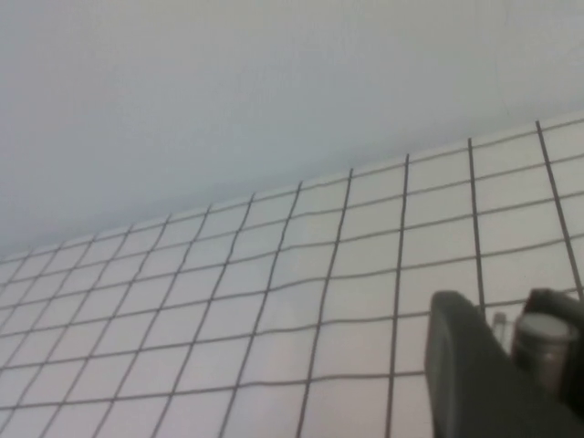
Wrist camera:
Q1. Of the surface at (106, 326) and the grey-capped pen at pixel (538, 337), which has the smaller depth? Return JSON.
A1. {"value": "grey-capped pen at pixel (538, 337)"}

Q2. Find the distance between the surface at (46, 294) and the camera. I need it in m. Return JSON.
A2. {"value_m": 0.565}

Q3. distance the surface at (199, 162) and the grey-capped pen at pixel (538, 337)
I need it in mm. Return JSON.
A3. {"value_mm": 451}

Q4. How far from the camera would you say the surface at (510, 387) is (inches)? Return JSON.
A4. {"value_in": 2.9}

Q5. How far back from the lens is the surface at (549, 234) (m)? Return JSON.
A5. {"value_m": 0.330}

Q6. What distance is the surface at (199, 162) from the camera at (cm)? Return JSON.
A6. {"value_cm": 53.2}

